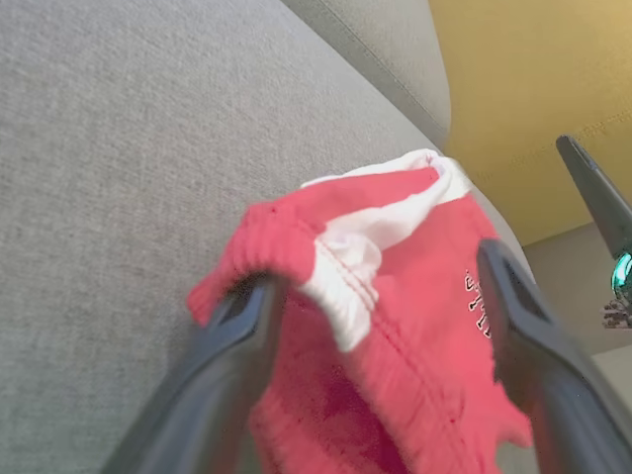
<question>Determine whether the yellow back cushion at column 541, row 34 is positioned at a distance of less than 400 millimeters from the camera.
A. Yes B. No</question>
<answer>B</answer>
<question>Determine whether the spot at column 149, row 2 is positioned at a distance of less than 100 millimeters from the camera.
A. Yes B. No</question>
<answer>B</answer>
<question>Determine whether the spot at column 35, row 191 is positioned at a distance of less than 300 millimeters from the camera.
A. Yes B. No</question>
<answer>A</answer>
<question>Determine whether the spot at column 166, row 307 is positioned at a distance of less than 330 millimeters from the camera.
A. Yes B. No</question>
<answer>A</answer>
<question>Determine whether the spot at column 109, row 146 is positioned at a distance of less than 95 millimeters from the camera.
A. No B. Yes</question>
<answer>A</answer>
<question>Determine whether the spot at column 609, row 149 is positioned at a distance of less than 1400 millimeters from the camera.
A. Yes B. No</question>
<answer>A</answer>
